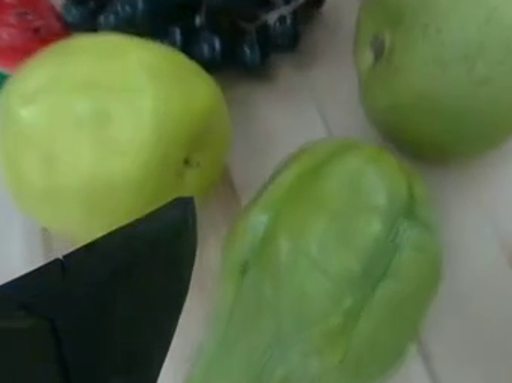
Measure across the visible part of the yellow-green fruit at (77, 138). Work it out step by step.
Physical size ≈ 7.2 cm
Edge pixels: (0, 171), (213, 82)
Apparent size = √((213 - 0)² + (171 - 82)²) = 231 px
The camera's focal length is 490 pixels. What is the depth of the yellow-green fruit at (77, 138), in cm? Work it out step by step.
Depth = focal length · physical size / apparent size = 490 · 7.2 / 231 = 15.3 cm
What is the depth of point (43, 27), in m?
0.228
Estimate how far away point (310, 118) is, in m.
0.212
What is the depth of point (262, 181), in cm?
19.9
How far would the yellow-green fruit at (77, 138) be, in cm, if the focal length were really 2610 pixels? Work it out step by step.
Depth = focal length · physical size / apparent size = 2610 · 7.2 / 231 = 81.4 cm
